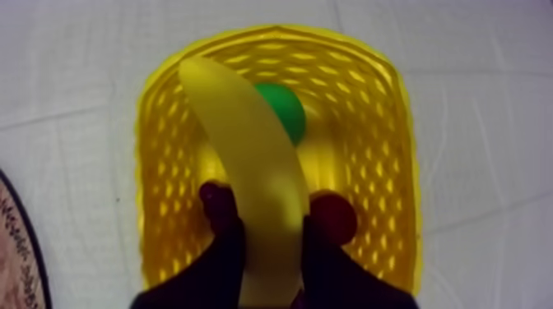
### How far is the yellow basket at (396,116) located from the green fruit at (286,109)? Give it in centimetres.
7.9

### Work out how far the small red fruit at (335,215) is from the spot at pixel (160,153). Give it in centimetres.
13.9

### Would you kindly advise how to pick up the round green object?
Grip it gently around its sides.

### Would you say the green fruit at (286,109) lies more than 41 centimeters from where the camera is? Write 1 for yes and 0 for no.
0

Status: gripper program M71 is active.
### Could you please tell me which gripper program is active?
The active gripper program is M71.

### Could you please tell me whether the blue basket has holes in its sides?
It has holes, but the basket is yellow.

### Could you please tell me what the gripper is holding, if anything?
The gripper is holding a banana.

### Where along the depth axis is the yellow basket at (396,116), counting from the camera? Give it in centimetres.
20.7

